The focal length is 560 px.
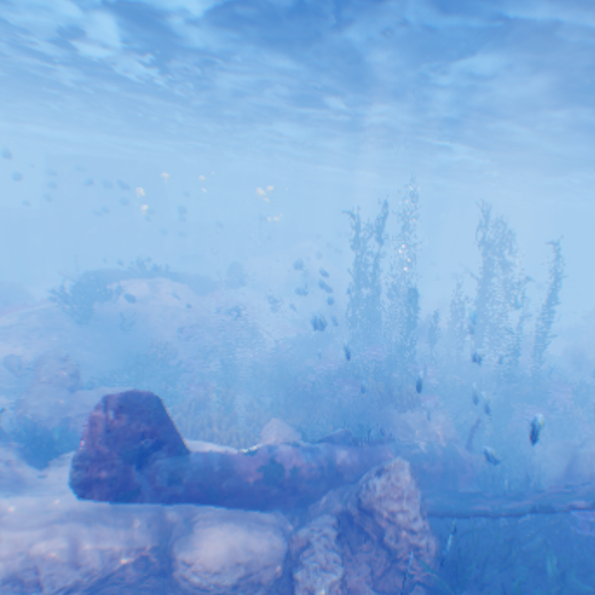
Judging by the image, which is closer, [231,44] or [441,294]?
[231,44]

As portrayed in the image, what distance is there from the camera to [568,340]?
3861cm

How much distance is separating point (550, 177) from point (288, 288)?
73.5 feet

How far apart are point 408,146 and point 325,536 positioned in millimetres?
31618

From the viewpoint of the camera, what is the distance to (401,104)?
26.5 metres

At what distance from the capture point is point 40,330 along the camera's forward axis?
23.7 m

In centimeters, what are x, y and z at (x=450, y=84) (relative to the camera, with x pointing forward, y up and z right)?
(2219, 824, 611)

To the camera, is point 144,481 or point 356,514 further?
point 356,514

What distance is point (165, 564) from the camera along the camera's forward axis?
34.6 ft

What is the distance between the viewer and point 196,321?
26.2 metres

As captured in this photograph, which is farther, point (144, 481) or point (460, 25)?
point (460, 25)

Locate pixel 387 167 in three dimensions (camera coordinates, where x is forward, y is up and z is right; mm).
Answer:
(48356, 10874, 8003)

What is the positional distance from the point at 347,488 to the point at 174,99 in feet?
86.7

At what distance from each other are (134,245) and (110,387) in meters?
34.6

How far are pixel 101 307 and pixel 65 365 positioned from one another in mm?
9045

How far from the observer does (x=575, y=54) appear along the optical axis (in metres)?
17.2

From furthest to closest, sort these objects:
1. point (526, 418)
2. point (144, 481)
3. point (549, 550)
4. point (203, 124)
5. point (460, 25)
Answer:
point (203, 124)
point (526, 418)
point (460, 25)
point (549, 550)
point (144, 481)

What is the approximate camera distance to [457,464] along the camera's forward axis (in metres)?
14.6

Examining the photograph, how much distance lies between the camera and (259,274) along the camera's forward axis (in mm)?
47223

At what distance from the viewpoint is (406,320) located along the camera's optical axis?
73.1 ft

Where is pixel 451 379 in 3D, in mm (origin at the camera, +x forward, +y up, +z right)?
(23708, -3673, 6917)

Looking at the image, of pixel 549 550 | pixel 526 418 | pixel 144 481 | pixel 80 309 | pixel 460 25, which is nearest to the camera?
pixel 144 481

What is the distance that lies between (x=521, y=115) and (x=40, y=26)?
19.6 meters
